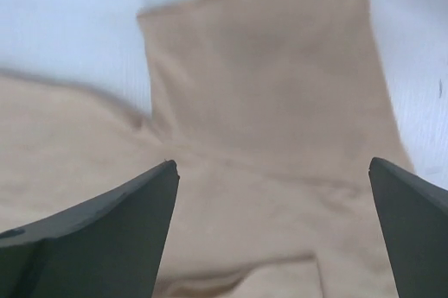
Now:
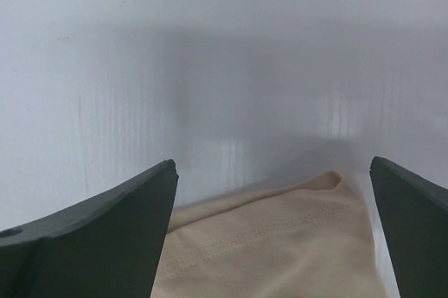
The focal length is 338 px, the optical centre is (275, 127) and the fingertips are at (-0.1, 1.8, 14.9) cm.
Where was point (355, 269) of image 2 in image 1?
[357, 44]
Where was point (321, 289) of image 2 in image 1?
[330, 59]
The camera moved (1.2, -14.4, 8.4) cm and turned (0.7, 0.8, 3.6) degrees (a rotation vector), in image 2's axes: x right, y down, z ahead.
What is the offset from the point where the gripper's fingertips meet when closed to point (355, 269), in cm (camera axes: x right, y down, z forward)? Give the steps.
In image 1: (357, 44)
Lens distortion: small
With the camera's turn undone = (357, 44) rotated by (-0.7, -0.8, -3.6) degrees = (347, 44)
Disparity in y = 44 - 269 = -225 px
Pixels from centre = 44 - 127 = -83 px
Depth = (focal length · move down - pixels from centre · move ahead) / disparity = (338 · (-14.4) - (-83) · 8.4) / (-225) = (-4867.2 - (-697.2)) / (-225) = -4170 / (-225) = 18.5 cm
Right of the camera ≈ 4.5 cm
Down from the camera ≈ 7.9 cm
Offset = (right, down, depth) - fingertips = (4.5, 7.9, 18.5) - (-0.1, 1.8, 14.9) = (4.6, 6.1, 3.6) cm
Between the fingers? no
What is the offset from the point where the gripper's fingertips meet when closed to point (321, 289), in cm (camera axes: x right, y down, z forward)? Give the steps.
In image 1: (330, 59)
Lens distortion: small
With the camera's turn undone = (330, 59) rotated by (-0.7, -0.8, -3.6) degrees = (321, 60)
Disparity in y = 60 - 289 = -229 px
Pixels from centre = 60 - 127 = -67 px
Depth = (focal length · move down - pixels from centre · move ahead) / disparity = (338 · (-14.4) - (-67) · 8.4) / (-229) = (-4867.2 - (-562.8)) / (-229) = -4304.4 / (-229) = 18.8 cm
Right of the camera = (x - centre x) · depth / focal length = (321 - 275) · 18.8 / 338 = 2.6 cm
Down from the camera = (y - centre y) · depth / focal length = (289 - 127) · 18.8 / 338 = 9.0 cm
Offset = (right, down, depth) - fingertips = (2.6, 9.0, 18.8) - (-0.1, 1.8, 14.9) = (2.7, 7.2, 3.9) cm
Between the fingers? no
